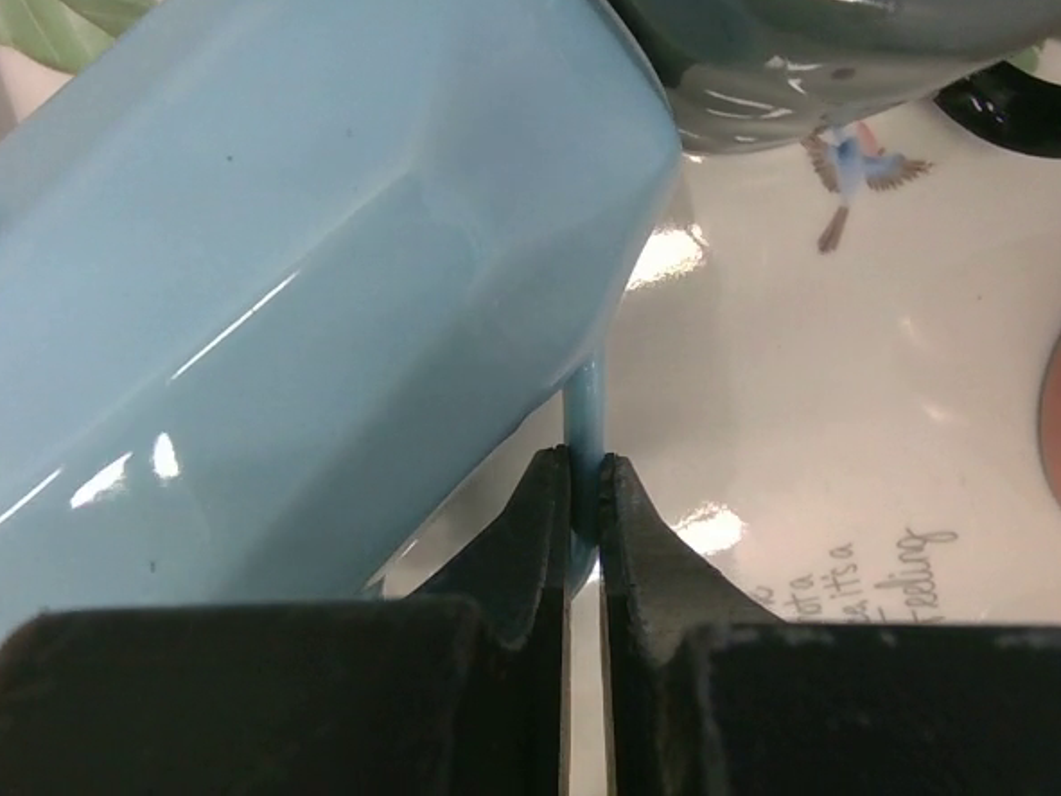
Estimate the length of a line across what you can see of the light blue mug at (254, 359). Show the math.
Physical size ≈ 7.0 cm
Opposite edges: (35, 115), (412, 535)
Apparent size = √((412 − 35)² + (535 − 115)²) = 564 px
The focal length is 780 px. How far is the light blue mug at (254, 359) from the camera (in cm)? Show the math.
Distance = focal length × physical size / apparent size = 780 × 7.0 / 564 = 9.7 cm
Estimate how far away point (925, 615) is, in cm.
19.5
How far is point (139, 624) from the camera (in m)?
0.033
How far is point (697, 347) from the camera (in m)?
0.173
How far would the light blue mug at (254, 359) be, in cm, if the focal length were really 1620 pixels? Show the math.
Distance = focal length × physical size / apparent size = 1620 × 7.0 / 564 = 20.1 cm
